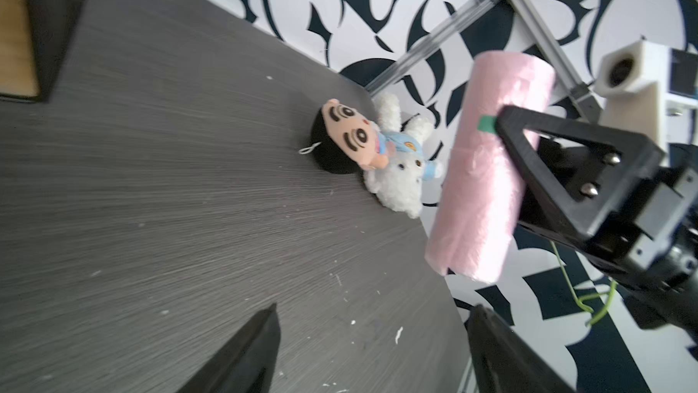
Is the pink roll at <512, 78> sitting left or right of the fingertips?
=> right
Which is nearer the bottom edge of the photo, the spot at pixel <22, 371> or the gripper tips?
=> the spot at pixel <22, 371>
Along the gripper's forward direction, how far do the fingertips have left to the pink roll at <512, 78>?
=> roughly 103 millimetres
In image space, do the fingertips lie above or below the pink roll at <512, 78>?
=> below
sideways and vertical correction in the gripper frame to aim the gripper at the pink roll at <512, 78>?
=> 87 millimetres to the right, then 68 millimetres up
